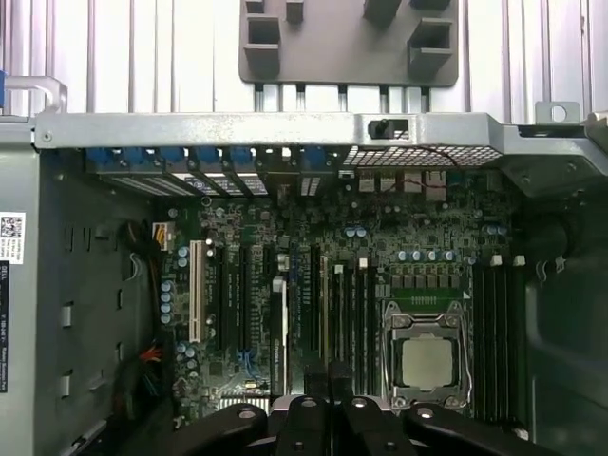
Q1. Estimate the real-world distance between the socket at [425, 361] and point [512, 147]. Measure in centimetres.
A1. 19.8

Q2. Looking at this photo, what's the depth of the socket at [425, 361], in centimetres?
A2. 32.2

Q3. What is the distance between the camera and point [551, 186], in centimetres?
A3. 25.5

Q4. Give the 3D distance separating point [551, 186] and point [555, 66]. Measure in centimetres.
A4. 18.5

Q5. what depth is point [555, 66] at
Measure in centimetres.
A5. 36.2

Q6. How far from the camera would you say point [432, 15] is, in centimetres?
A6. 35.5

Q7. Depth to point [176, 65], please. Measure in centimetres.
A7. 35.7

